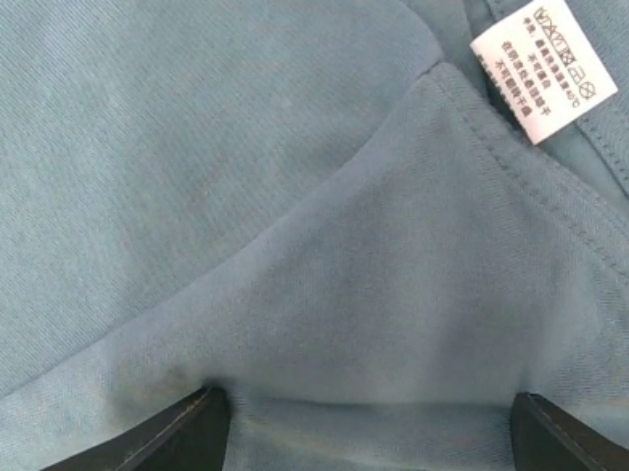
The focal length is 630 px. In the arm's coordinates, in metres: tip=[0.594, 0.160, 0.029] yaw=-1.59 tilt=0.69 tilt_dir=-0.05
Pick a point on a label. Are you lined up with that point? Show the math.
Label: at (538, 57)
Where the gripper would land, going straight down: (365, 406)
Error right in the image ≈ 0.036 m
Error up in the image ≈ 0.079 m
Image right, in the arm's axes = (cos(yaw), sin(yaw)) = (cos(-1.59), sin(-1.59)) = (-0.019, -1.000)
Image up, in the arm's axes = (-sin(yaw), cos(yaw)) = (1.000, -0.019)
Move = error right × image right + error up × image up = 0.036 × (-0.019, -1.000) + 0.079 × (1.000, -0.019) = (0.078, -0.038) m
Goal = tip + move = (0.594, 0.160) + (0.078, -0.038) = (0.672, 0.122) m
Distance to move = √(0.078² + (-0.038)²) = 0.087 m
Lined up (within 0.02 m)? 0.087 ≥ 0.02, so no
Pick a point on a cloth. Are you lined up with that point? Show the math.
Cloth: at (161, 171)
Where the gripper would land, going straight down: (365, 406)
Error right in the image ≈ -0.046 m
Error up in the image ≈ 0.054 m
Image right, in the arm's axes = (cos(yaw), sin(yaw)) = (cos(-1.59), sin(-1.59)) = (-0.019, -1.000)
Image up, in the arm's axes = (-sin(yaw), cos(yaw)) = (1.000, -0.019)
Move = error right × image right + error up × image up = -0.046 × (-0.019, -1.000) + 0.054 × (1.000, -0.019) = (0.055, 0.045) m
Goal = tip + move = (0.594, 0.160) + (0.055, 0.045) = (0.649, 0.205) m
Distance to move = √(0.055² + 0.045²) = 0.071 m
Lined up (within 0.02 m)? 0.071 ≥ 0.02, so no
